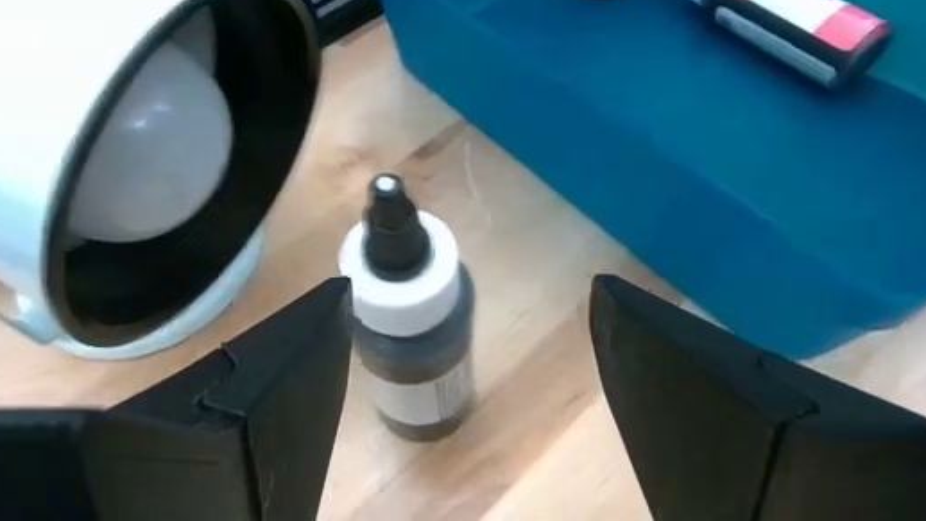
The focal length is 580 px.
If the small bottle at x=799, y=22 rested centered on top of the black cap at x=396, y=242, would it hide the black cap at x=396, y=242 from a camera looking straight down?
yes
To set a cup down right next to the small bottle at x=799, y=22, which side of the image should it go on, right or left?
right
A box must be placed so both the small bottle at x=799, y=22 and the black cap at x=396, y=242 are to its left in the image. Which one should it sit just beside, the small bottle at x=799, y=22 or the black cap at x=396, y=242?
the small bottle
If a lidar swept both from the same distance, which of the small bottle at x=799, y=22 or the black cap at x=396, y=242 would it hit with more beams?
the small bottle
